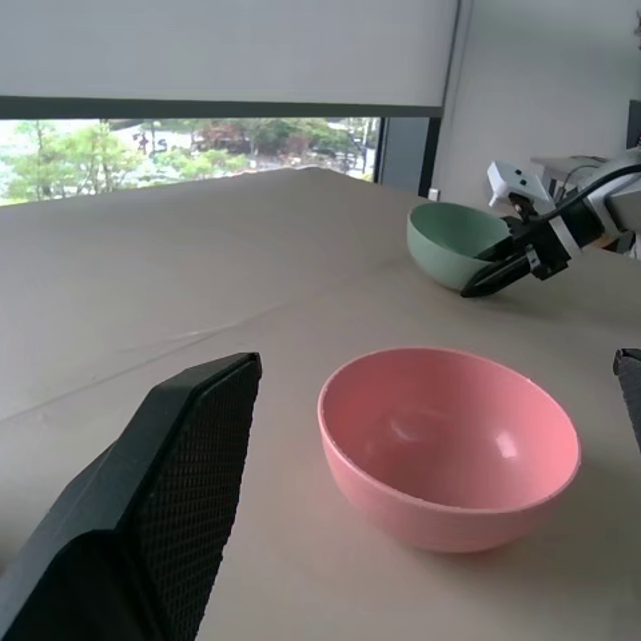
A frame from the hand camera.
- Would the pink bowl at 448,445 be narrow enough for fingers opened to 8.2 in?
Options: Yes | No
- Yes
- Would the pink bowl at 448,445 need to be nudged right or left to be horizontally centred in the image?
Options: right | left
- left
